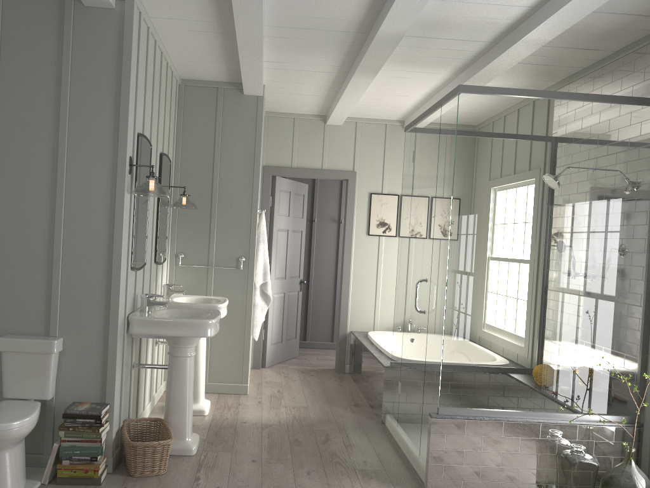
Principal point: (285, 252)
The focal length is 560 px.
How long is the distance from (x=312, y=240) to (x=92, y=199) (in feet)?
14.4

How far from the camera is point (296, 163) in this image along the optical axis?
606cm

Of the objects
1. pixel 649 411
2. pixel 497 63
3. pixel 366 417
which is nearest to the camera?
pixel 649 411

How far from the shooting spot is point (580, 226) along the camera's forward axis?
327cm

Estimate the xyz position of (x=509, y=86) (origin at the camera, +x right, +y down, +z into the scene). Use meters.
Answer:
(1.84, -1.37, 4.62)

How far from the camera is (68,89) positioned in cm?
321

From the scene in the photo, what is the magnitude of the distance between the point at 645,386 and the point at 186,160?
12.5 feet

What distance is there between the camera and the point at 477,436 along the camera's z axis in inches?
127

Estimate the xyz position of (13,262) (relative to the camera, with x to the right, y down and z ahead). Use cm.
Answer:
(-157, 5, 323)

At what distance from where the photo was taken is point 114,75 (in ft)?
10.6

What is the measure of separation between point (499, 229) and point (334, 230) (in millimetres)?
4210

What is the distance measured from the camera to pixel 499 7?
3.14 meters

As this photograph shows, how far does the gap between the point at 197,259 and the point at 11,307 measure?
1.98 metres

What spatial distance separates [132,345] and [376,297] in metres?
3.17

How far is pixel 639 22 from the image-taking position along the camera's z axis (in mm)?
3227

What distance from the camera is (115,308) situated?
3248 millimetres

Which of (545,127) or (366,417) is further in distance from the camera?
(366,417)

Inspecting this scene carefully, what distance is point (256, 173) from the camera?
5025mm

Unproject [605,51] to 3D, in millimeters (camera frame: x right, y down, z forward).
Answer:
(2114, -1329, 3702)

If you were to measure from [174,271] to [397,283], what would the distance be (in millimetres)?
1971

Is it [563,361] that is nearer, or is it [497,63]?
[563,361]

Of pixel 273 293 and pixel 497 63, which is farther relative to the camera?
pixel 273 293

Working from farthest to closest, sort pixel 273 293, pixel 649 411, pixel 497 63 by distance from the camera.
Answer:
1. pixel 273 293
2. pixel 497 63
3. pixel 649 411
